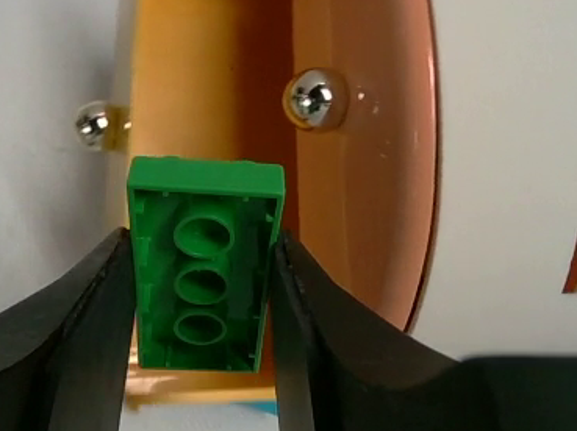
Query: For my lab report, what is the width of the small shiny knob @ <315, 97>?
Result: Looks like 0.022 m.
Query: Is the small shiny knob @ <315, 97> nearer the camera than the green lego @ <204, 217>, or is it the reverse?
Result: Looks like the green lego.
